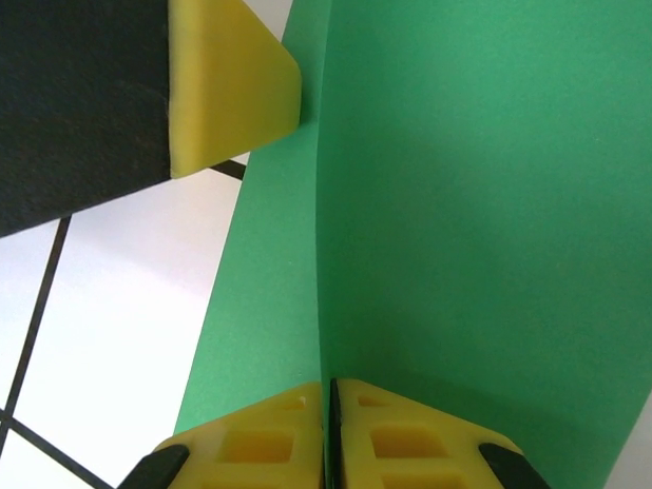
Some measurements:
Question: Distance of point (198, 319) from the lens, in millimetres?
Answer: 112 millimeters.

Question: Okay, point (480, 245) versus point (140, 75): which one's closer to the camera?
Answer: Point (140, 75).

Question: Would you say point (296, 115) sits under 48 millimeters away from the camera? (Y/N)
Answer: N.

